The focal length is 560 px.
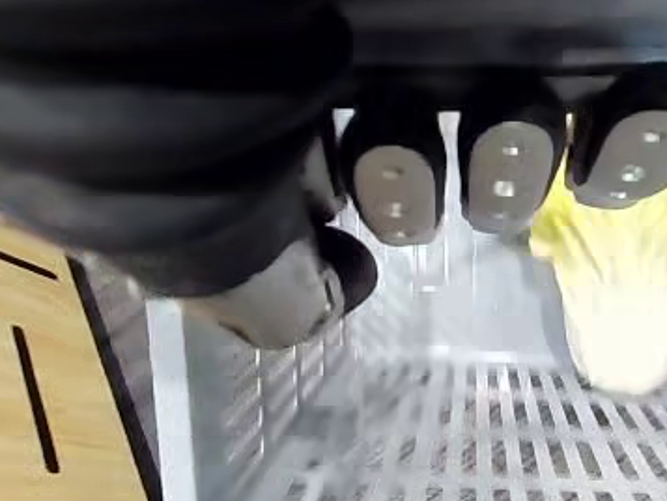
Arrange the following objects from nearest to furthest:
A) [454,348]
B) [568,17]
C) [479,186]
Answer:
[568,17], [479,186], [454,348]

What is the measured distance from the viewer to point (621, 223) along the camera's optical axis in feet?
0.93

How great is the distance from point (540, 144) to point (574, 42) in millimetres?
15

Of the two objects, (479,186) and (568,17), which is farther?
(479,186)

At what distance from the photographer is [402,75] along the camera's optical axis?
84 mm

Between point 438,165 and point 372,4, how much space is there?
2.7 centimetres

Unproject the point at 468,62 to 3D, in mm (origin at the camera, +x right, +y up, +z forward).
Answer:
(19, 27, 79)

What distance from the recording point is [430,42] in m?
0.07

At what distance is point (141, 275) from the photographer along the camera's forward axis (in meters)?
0.07

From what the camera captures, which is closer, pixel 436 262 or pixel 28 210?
pixel 28 210

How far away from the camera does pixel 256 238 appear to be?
70 mm

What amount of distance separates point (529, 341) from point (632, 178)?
0.28 metres

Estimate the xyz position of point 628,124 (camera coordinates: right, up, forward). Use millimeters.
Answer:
(42, 18, 77)

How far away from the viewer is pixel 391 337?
1.160 ft

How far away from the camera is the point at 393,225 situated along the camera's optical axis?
0.335 feet

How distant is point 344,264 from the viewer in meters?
0.11

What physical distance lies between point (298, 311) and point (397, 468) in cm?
19.4
